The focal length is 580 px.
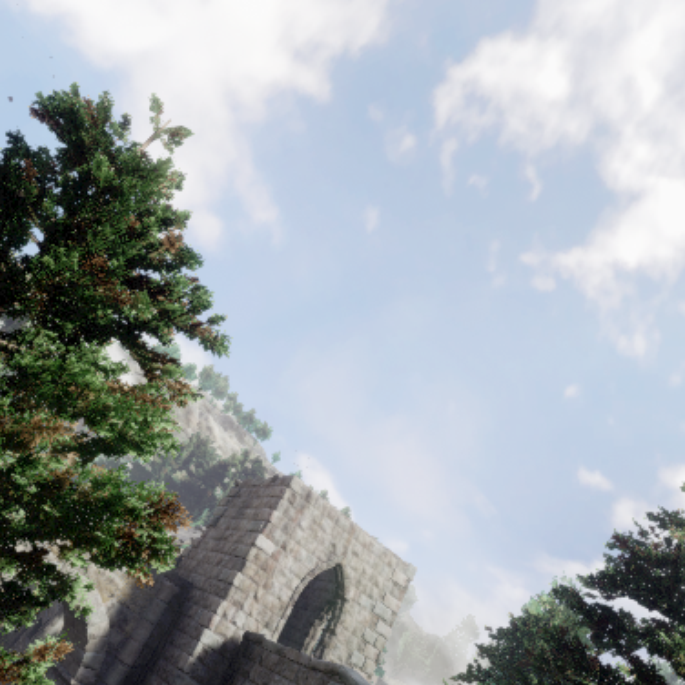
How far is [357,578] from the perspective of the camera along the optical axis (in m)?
19.4

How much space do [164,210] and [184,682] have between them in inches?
558

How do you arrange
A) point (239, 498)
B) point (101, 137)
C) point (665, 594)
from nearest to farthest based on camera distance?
point (101, 137) < point (665, 594) < point (239, 498)

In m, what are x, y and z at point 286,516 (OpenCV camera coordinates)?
(-1.78, 5.52, 18.43)

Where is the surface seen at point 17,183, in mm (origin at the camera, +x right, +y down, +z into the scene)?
(-3614, -1764, 6439)

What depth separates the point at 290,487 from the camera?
61.3 feet

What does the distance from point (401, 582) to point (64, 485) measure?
17.2 meters

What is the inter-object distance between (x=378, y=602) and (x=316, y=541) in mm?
3147

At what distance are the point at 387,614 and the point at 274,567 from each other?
4631mm

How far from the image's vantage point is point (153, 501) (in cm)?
524

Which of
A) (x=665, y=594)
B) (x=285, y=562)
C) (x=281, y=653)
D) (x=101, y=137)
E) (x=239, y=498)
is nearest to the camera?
(x=101, y=137)

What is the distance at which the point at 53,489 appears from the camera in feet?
17.2

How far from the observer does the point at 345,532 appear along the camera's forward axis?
64.0 ft

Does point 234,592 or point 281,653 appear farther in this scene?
point 234,592

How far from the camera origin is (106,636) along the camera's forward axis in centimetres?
1702

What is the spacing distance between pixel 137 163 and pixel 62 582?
5.02 m

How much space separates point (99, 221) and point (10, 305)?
189 cm

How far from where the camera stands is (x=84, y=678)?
16.5 metres

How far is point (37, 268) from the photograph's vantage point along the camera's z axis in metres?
5.31

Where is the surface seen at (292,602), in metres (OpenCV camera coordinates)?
(-1.55, 7.98, 17.85)

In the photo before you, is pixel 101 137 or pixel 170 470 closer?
pixel 101 137

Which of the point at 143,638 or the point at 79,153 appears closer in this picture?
the point at 79,153

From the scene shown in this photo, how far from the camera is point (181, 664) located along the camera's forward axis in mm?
15937
